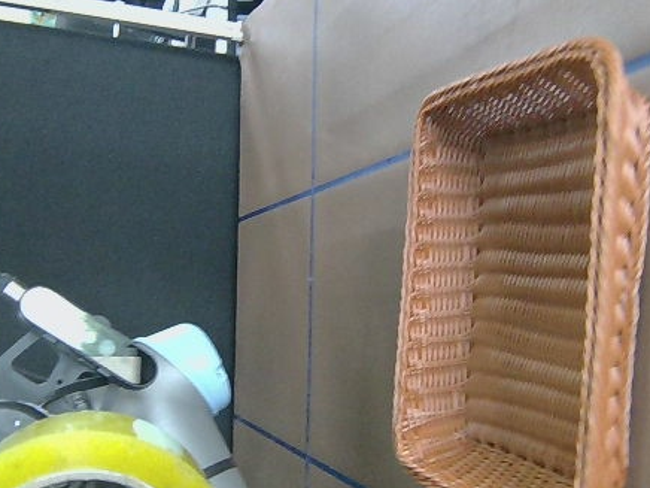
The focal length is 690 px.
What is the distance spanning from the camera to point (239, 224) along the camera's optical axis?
1421mm

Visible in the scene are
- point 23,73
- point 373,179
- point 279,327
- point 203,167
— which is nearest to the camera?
point 373,179

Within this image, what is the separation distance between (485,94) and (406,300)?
0.199 meters

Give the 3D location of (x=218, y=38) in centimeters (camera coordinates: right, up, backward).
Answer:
(-22.0, 42.3, -142.8)

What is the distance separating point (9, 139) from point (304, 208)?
60.7cm

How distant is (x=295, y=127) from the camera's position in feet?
3.734

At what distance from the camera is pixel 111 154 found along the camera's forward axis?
134.9 centimetres

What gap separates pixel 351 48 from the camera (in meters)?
0.955

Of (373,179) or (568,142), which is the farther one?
(373,179)

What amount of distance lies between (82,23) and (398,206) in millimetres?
859

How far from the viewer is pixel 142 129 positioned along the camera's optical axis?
1.377 m

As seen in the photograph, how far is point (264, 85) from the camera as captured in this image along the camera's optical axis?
130.1 centimetres

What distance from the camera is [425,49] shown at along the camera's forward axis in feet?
2.533

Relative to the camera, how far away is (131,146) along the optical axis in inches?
53.82

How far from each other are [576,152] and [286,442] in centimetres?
73.1

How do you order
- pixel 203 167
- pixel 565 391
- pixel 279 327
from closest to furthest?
1. pixel 565 391
2. pixel 279 327
3. pixel 203 167

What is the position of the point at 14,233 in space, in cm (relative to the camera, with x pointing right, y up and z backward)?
(-58.3, 2.0, -126.7)

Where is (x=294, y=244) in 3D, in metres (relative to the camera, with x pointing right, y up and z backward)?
(-0.050, 0.000, -1.120)

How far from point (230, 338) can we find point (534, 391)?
36.42 inches

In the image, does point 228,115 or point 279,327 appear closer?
point 279,327

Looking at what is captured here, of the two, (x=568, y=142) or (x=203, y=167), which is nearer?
(x=568, y=142)

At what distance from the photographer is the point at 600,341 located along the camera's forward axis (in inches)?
17.28

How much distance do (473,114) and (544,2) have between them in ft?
0.350
